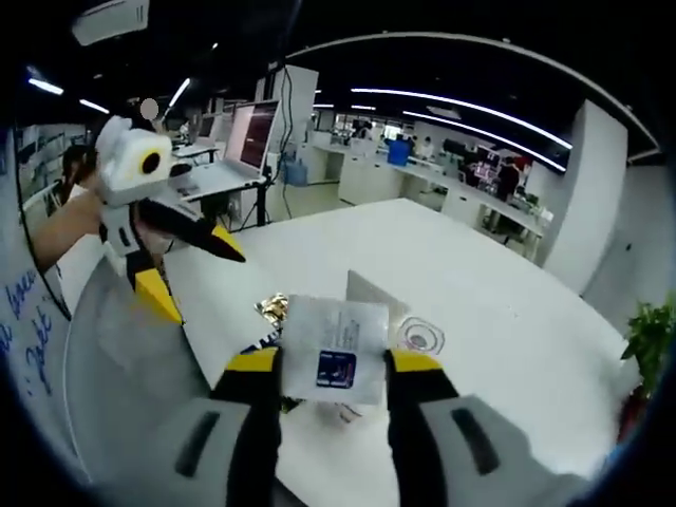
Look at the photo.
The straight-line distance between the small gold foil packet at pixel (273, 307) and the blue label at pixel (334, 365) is 11.1 inches.
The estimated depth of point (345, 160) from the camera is 114.8 inches.
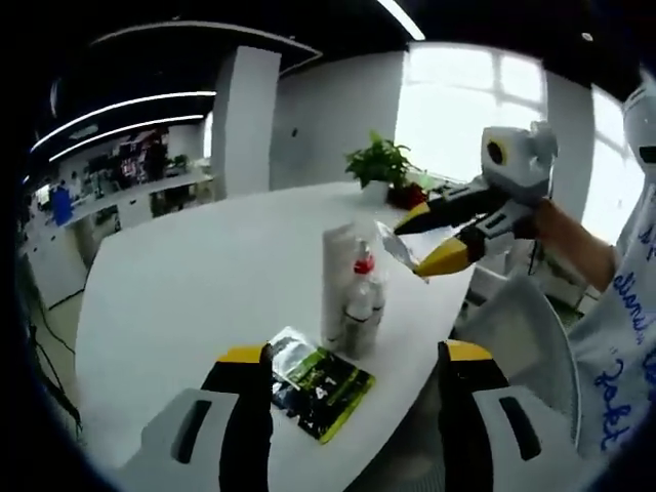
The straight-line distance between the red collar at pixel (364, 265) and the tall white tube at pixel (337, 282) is 2.1 inches.
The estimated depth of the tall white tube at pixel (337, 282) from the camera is 9.2 inches.
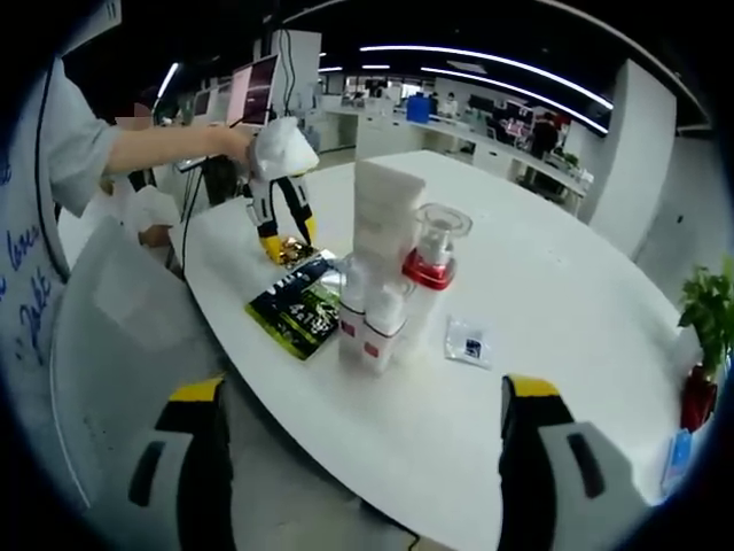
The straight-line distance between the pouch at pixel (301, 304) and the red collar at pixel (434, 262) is 7.3 inches.
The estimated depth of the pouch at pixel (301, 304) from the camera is 11.4 inches.
